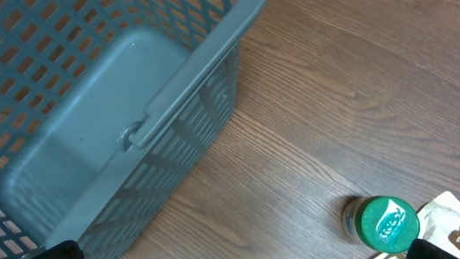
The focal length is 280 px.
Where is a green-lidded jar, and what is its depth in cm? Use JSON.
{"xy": [379, 217], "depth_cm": 32.3}
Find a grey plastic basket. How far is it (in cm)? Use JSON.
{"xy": [95, 83], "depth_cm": 44.4}
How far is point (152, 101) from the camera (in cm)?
18.7
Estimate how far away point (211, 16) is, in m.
0.312
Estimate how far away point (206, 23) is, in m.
0.330
